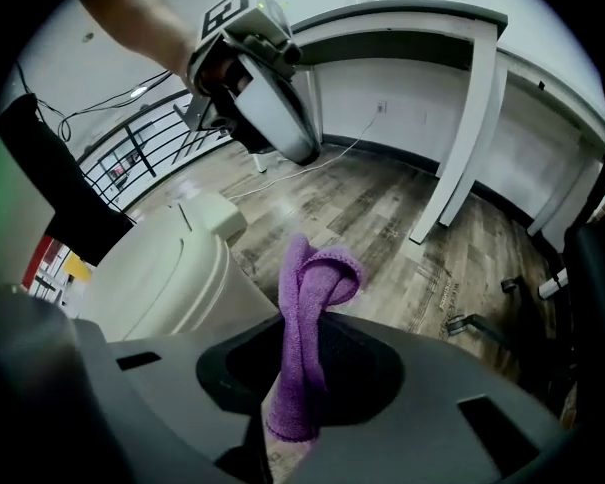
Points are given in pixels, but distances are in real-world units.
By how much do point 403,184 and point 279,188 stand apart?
760 mm

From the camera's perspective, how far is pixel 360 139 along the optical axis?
3.526 ft

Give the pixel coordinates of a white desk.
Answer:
[409,22]

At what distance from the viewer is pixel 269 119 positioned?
0.308ft

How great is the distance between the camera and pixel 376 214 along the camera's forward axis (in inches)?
25.88

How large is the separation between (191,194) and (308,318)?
144.9 centimetres

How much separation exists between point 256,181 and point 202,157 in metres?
1.625

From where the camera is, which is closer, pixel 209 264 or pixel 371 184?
pixel 209 264

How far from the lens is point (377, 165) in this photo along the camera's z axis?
37.29 inches

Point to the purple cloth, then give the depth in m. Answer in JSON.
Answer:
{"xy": [314, 281], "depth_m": 0.100}

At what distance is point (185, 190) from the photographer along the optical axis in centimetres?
117.9

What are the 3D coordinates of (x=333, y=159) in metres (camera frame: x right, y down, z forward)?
(0.239, -0.634, 1.066)

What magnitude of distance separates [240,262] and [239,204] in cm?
41.9

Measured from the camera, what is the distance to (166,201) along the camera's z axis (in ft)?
3.720

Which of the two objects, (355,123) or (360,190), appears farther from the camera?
(355,123)

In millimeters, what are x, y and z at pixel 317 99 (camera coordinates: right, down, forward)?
(131, -1233, 1015)

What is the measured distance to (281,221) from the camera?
0.705m

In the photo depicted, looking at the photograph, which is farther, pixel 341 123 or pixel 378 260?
pixel 341 123

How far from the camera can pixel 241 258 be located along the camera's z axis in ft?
1.973
